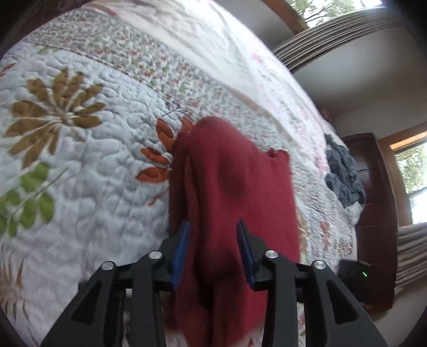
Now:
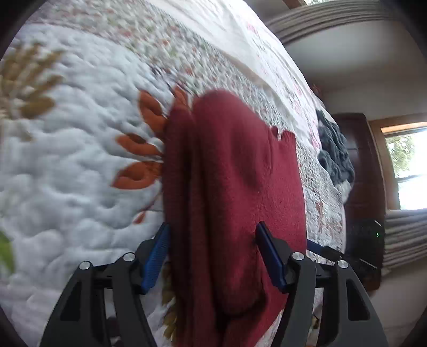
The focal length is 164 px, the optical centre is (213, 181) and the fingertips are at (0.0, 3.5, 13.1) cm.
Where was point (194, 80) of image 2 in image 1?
[199, 111]
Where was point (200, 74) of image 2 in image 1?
[204, 106]
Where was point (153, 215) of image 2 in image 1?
[161, 203]
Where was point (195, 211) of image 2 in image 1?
[187, 207]
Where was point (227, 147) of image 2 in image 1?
[214, 161]
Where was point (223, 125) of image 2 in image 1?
[212, 144]
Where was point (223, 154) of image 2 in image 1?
[211, 166]
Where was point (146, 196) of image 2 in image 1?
[158, 189]
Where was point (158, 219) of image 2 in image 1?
[164, 207]
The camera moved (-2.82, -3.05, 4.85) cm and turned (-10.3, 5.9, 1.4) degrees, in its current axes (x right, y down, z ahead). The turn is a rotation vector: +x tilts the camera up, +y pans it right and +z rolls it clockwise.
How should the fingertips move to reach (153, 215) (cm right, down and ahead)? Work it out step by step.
In image 1: (161, 203)
Lens distortion: small
Without the rotation = (161, 203) rotated by (10.3, -5.9, -1.4) degrees = (142, 175)
Shift in y = 175 - 215 = -40 px
Pixels from centre = 175 - 181 = -6 px
Depth = (focal length * move down - pixels from centre * move ahead) / shift = (164 * (-3.05) - (-6) * 4.85) / (-40) = (-500.2 - (-29.1)) / (-40) = -471.1 / (-40) = 11.8 cm
Right of the camera ≈ -4.6 cm
Down from the camera ≈ 2.6 cm
Offset = (right, down, depth) - fingertips = (-4.6, 2.6, 11.8) - (0.0, 3.5, 13.1) = (-4.6, -0.9, -1.3) cm
Between the fingers? maybe
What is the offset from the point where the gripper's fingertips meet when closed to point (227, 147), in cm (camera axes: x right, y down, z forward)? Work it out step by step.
In image 1: (214, 161)
Lens distortion: small
Without the rotation = (214, 161) rotated by (10.3, -5.9, -1.4) degrees = (196, 130)
Shift in x = 196 - 227 = -31 px
Pixels from centre = 196 - 213 = -17 px
Depth = (focal length * move right - pixels from centre * move ahead) / shift = (164 * (-2.82) - (-17) * 4.85) / (-31) = (-462.48 - (-82.45)) / (-31) = -380.03 / (-31) = 12.3 cm
Right of the camera = (x - centre x) * depth / focal length = (227 - 213) * 12.3 / 164 = 1.1 cm
Down from the camera = (y - centre y) * depth / focal length = (147 - 181) * 12.3 / 164 = -2.6 cm
Offset = (right, down, depth) - fingertips = (1.1, -2.6, 12.3) - (0.0, 3.5, 13.1) = (1.1, -6.1, -0.8) cm
Between the fingers? no
